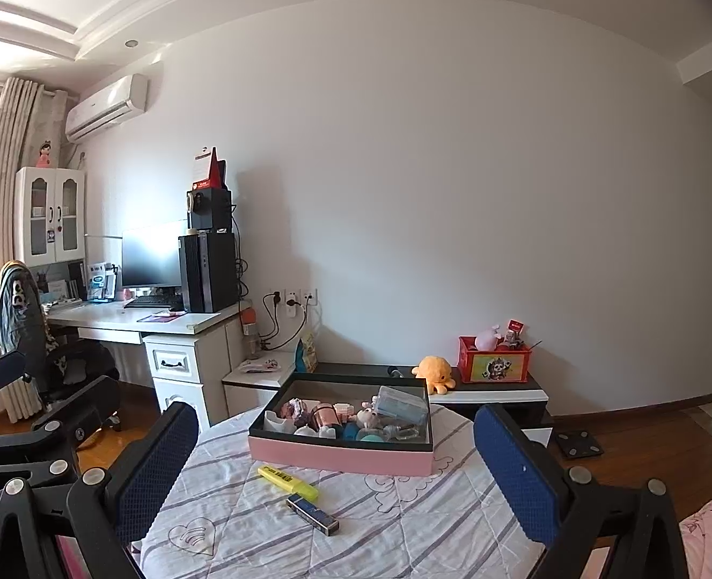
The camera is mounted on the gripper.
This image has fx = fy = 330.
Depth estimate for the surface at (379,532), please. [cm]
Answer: 31.9 centimeters
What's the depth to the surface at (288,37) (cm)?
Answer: 153.2 centimeters
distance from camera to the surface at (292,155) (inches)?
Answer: 63.9 inches
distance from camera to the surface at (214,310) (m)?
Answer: 1.441 meters
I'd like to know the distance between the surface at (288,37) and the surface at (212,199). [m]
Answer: 1.133 meters
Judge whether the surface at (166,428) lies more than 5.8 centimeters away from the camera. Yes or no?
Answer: Yes
